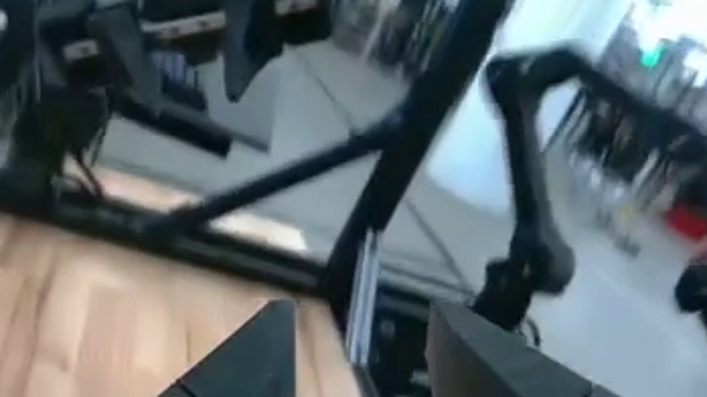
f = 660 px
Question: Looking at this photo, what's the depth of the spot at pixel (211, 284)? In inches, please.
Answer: ~28.6 in

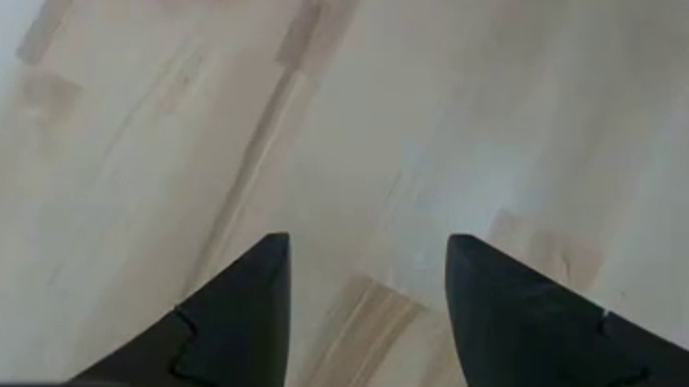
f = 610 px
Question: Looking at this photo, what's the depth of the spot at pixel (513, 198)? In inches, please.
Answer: ~9.9 in

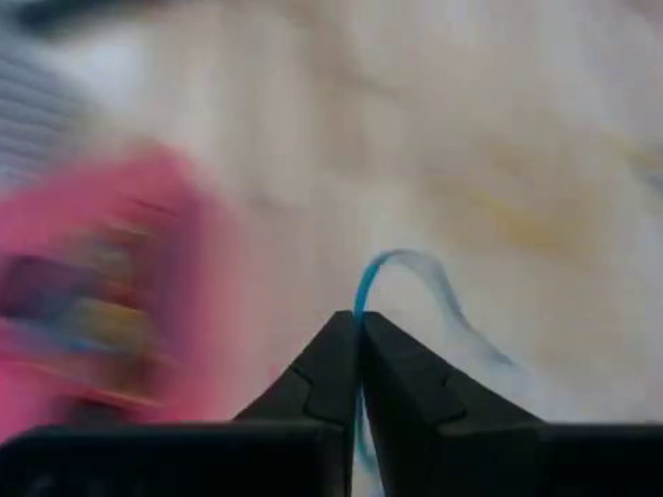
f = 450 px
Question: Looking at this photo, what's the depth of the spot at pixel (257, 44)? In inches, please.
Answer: ~15.3 in

